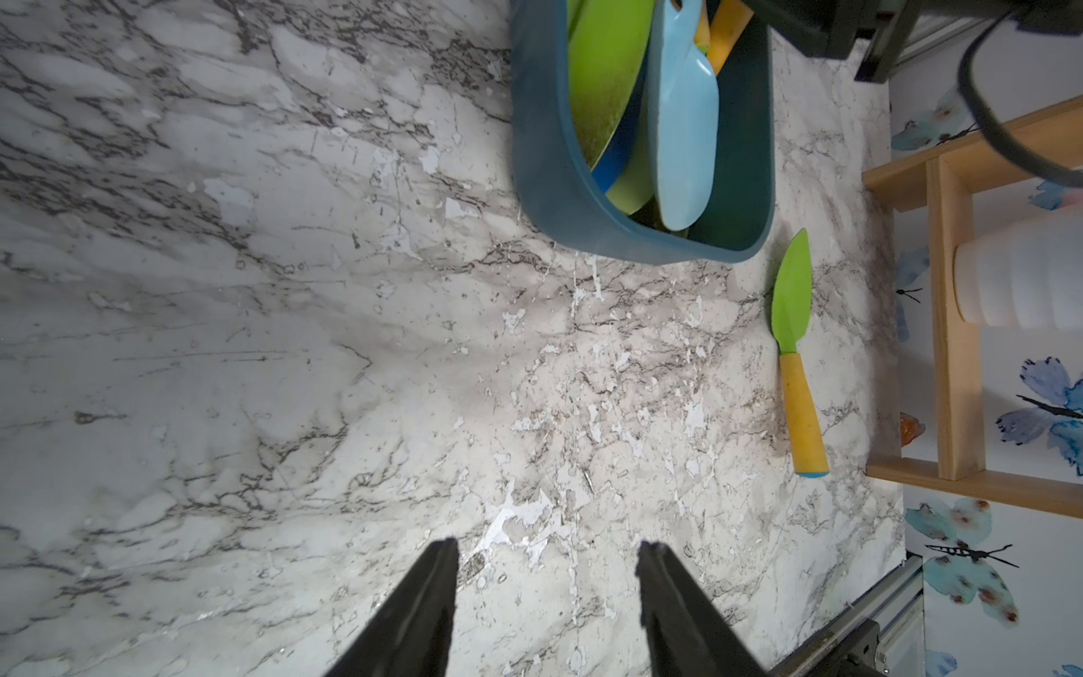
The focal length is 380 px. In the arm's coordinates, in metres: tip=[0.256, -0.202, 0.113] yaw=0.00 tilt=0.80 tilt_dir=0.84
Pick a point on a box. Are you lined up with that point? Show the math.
Box: pixel (643, 232)
Where the gripper would land if lowered straight down: (422, 478)
Error right in the picture: about 0.073 m
Error up in the picture: about 0.105 m
Picture right, in the arm's axes = (cos(yaw), sin(yaw)) = (cos(0.00), sin(0.00)) = (1.000, 0.000)
Picture up, in the arm's axes = (-sin(yaw), cos(yaw)) = (0.000, 1.000)
Move = error right * picture right + error up * picture up = 0.073 * (1.000, 0.000) + 0.105 * (0.000, 1.000) = (0.073, 0.105) m
New position = tip + move = (0.256, -0.202) + (0.073, 0.105) = (0.329, -0.097) m
Length of the move = sqrt(0.073^2 + 0.105^2) = 0.128 m
Lined up (within 0.02 m)? 0.128 >= 0.02, so no
